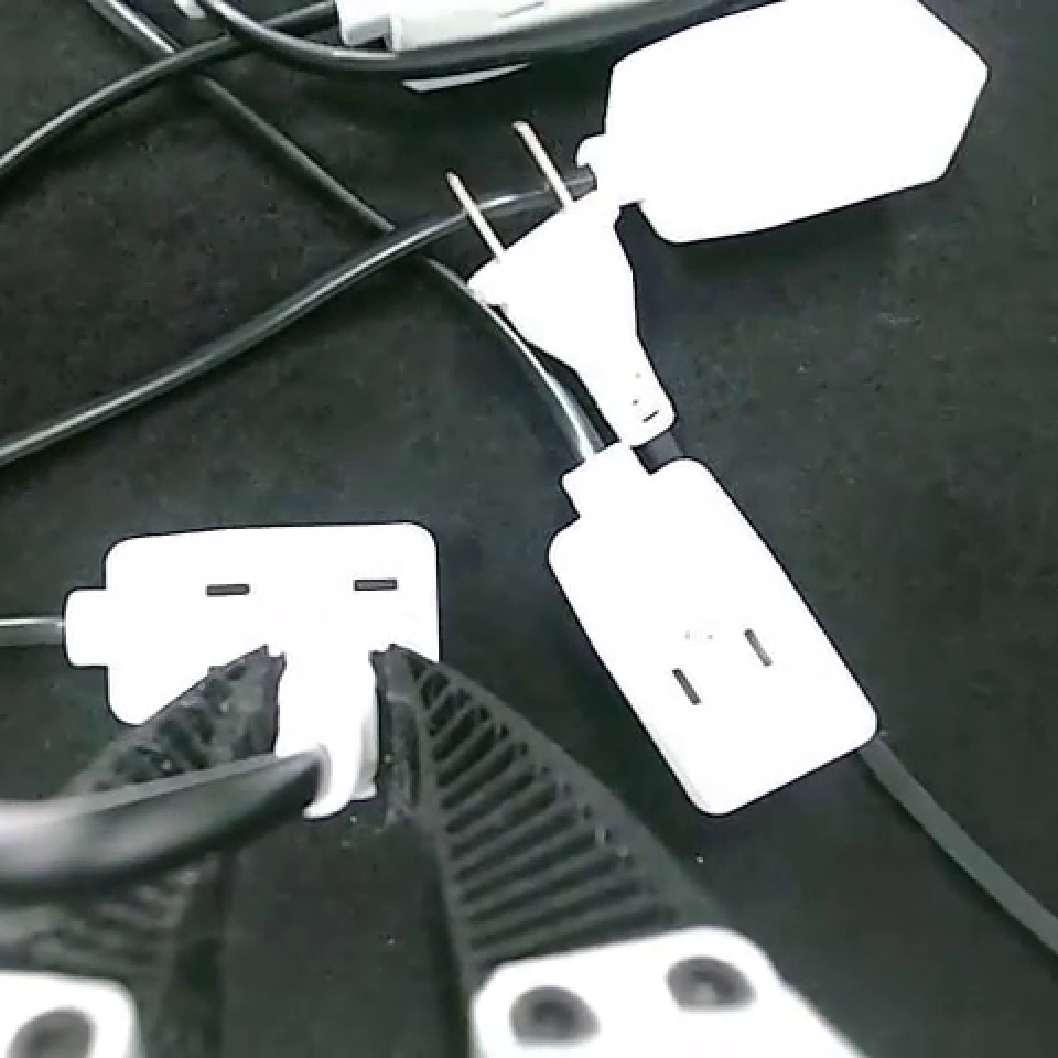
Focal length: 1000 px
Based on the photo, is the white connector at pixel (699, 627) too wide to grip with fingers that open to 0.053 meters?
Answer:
no
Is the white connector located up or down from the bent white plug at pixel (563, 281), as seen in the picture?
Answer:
down
